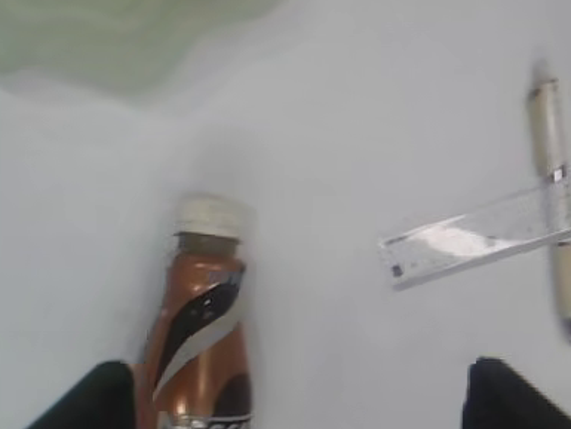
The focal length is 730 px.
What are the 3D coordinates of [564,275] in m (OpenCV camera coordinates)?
(0.143, 0.031, 0.375)

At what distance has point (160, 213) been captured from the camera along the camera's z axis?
36.4cm

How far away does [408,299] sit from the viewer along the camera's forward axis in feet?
1.230

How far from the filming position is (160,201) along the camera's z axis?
0.364 metres

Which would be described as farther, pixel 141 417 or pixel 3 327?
pixel 3 327

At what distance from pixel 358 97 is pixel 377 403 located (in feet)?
0.514

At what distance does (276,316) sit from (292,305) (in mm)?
10

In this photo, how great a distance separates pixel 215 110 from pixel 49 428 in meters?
0.284

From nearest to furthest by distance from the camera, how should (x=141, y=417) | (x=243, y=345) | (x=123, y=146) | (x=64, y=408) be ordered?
(x=64, y=408)
(x=141, y=417)
(x=243, y=345)
(x=123, y=146)

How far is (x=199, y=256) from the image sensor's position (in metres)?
0.326

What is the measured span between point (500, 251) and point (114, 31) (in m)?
0.222

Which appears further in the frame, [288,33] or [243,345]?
[288,33]

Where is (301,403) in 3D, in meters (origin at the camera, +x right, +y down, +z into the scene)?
(0.008, 0.096, 0.370)

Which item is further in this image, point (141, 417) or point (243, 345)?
point (243, 345)

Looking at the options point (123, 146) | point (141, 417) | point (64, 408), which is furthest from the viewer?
point (123, 146)

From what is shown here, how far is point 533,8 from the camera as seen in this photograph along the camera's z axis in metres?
0.383

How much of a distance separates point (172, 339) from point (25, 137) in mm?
126

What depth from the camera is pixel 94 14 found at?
355 mm

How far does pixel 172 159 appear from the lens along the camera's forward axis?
1.196ft

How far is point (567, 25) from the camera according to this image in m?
0.384

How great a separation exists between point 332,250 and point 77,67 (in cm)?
15.5

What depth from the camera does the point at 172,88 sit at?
365 millimetres

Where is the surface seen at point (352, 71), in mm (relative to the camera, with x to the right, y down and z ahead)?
(34, -73, 373)
